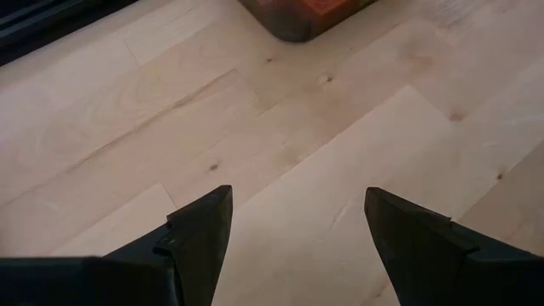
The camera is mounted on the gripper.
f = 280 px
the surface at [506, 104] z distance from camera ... 8.5 inches
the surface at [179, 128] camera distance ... 8.2 inches
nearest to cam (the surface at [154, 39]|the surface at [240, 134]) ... the surface at [240, 134]
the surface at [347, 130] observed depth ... 8.1 inches
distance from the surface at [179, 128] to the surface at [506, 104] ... 10.0 inches
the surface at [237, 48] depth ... 9.2 inches
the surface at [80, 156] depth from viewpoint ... 7.8 inches
